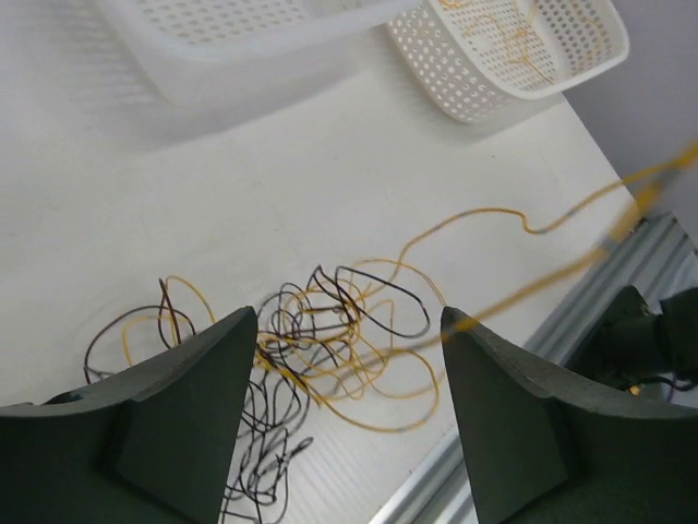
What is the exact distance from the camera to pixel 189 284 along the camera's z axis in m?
0.31

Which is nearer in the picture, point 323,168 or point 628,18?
point 323,168

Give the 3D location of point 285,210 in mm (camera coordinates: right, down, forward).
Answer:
(-56, -50, 363)

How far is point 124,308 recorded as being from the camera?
286 millimetres

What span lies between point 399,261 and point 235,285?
0.506 feet

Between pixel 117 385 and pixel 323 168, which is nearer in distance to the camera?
pixel 117 385

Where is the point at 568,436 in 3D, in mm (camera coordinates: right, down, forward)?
(31, 24, 61)

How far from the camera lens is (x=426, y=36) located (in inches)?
17.06

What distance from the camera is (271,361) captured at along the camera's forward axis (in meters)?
0.32

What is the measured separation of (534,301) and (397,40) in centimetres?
32.6

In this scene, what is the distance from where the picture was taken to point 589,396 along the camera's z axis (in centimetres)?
7.3

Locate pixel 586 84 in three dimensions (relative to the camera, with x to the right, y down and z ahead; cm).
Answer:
(36.3, -28.4, 65.4)

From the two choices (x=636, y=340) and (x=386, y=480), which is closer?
(x=386, y=480)

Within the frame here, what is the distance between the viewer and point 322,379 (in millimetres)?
333

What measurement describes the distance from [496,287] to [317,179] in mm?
216

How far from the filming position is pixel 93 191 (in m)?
0.30

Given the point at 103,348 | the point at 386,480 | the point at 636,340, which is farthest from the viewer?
the point at 636,340

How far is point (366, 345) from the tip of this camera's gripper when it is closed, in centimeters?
21.5

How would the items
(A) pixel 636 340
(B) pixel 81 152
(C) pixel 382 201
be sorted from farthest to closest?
(A) pixel 636 340
(C) pixel 382 201
(B) pixel 81 152

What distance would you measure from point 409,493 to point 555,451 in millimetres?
311

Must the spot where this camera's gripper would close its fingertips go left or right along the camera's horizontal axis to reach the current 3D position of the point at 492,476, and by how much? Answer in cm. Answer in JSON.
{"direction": "right", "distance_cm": 3.3}

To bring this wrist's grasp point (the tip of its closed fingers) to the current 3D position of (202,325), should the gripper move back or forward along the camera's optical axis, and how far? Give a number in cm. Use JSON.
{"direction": "forward", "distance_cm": 15.6}

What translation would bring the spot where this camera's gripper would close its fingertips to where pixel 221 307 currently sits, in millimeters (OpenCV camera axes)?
(-94, 11, 166)

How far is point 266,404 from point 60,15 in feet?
1.10

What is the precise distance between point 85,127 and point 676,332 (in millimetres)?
537

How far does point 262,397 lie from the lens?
30.8cm

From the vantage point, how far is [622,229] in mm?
594
